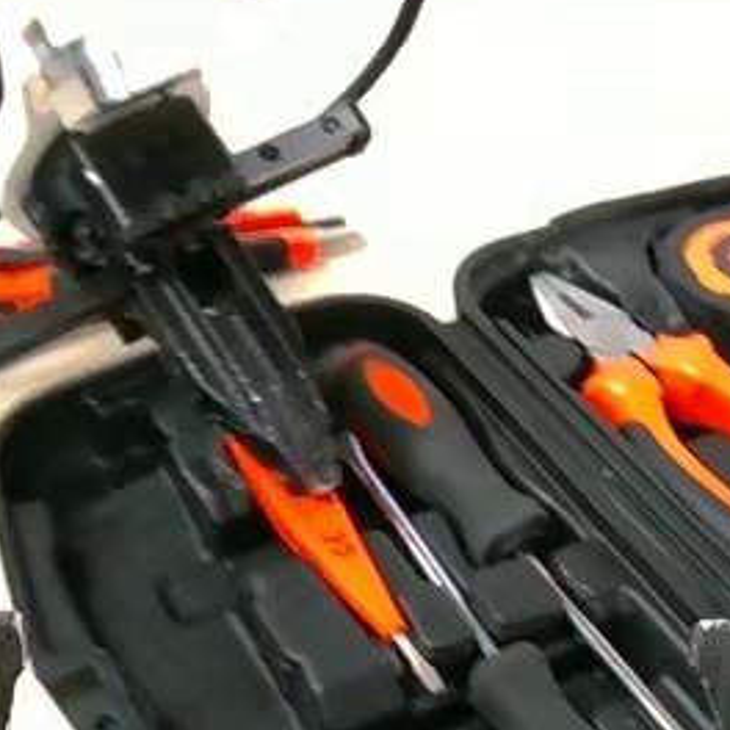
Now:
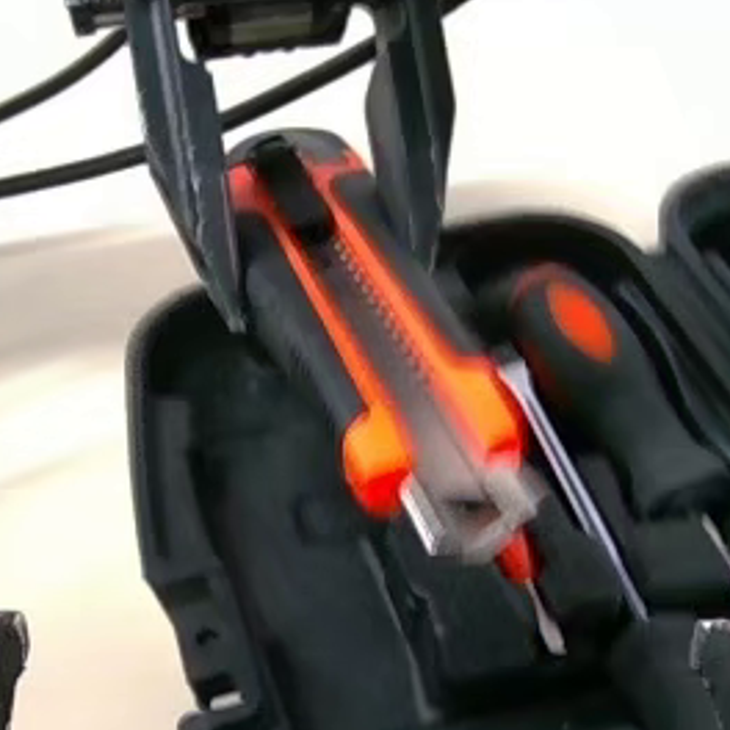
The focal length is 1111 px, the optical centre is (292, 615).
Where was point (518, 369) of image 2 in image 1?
[348, 438]
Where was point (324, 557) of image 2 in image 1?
[198, 633]
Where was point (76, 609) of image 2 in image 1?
out of view
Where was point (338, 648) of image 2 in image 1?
[225, 716]
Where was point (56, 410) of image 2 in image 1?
out of view
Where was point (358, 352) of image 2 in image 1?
moved
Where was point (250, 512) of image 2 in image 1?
[122, 600]
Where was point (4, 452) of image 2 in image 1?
out of view
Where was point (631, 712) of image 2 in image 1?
out of view
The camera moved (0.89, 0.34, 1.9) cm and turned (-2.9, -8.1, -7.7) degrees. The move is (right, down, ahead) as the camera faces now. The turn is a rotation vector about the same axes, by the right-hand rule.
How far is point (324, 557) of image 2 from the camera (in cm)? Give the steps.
In image 1: (198, 633)
Lens distortion: small
Corrected for the turn = (198, 633) rotated by (2.9, 8.1, 7.7) degrees = (357, 575)
Parallax in x = 357 - 324 = 33 px
Pixels from centre = 357 - 292 = 65 px
Depth = (focal length * move right - pixels from centre * move ahead) / parallax = (1111 * 0.89 - 65 * 1.9) / 33 = (988.79 - 123.5) / 33 = 865.29 / 33 = 26.2 cm
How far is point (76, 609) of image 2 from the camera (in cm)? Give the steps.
In image 1: out of view, so can't triangulate
Depth ~ 26.7 cm
